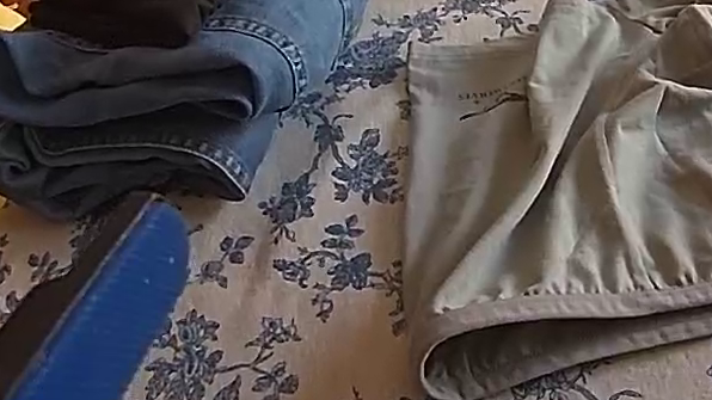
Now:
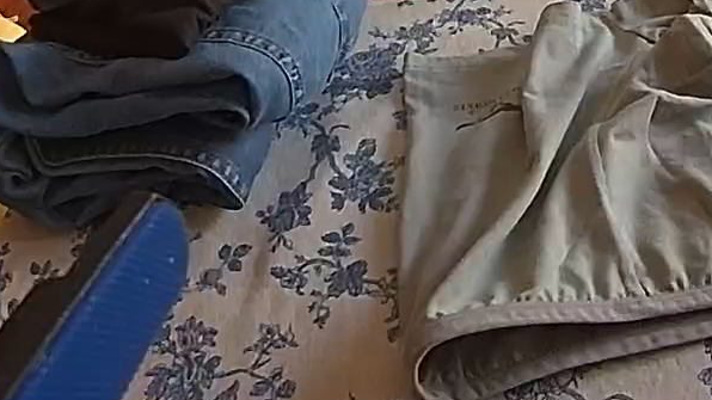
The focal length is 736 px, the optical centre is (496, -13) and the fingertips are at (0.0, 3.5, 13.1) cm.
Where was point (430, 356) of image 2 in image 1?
[436, 351]
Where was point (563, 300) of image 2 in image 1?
[571, 293]
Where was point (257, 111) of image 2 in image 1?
[259, 101]
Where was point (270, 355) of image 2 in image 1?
[273, 349]
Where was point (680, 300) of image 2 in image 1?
[689, 294]
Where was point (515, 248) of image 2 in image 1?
[522, 241]
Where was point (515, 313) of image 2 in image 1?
[523, 307]
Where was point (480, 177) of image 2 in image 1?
[486, 168]
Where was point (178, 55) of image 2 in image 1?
[180, 43]
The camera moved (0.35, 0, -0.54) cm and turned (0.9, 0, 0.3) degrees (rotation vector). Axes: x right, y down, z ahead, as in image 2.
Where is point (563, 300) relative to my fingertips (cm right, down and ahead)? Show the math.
In image 1: (571, 293)
Lens distortion: too large to triangulate
Depth ≈ 26.8 cm
Right of the camera ≈ 2.6 cm
Down from the camera ≈ 12.2 cm
From the fingertips = (right, down, depth) - fingertips = (2.6, 12.2, 26.8) - (0.0, 3.5, 13.1) = (2.6, 8.7, 13.7) cm
Between the fingers? no
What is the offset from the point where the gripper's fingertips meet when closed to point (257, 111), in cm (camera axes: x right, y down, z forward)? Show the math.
In image 1: (259, 101)
Lens distortion: small
With the camera's turn undone = (259, 101) rotated by (-0.9, 0, -0.3) degrees = (259, 114)
Shift in y = 114 - 111 = 3 px, too small to triangulate
Depth ≈ 31.1 cm
Right of the camera ≈ -10.6 cm
Down from the camera ≈ 5.5 cm
From the fingertips = (right, down, depth) - fingertips = (-10.6, 5.5, 31.1) - (0.0, 3.5, 13.1) = (-10.6, 2.0, 18.0) cm
Between the fingers? no
